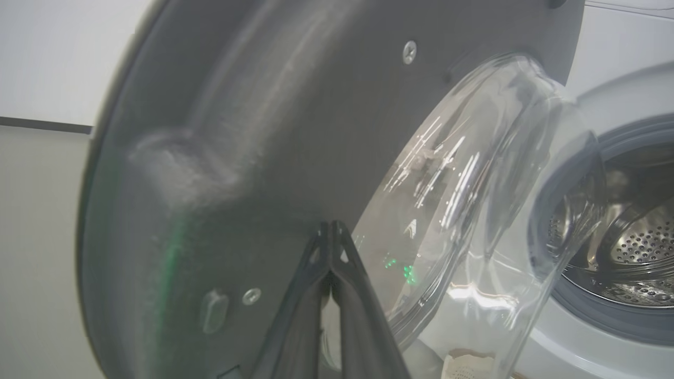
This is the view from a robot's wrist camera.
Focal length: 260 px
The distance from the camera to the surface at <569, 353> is 39.4 cm.
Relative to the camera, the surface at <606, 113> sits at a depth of 29.6 cm.
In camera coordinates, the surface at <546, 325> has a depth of 40.8 cm.
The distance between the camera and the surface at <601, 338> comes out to 37.1 cm.
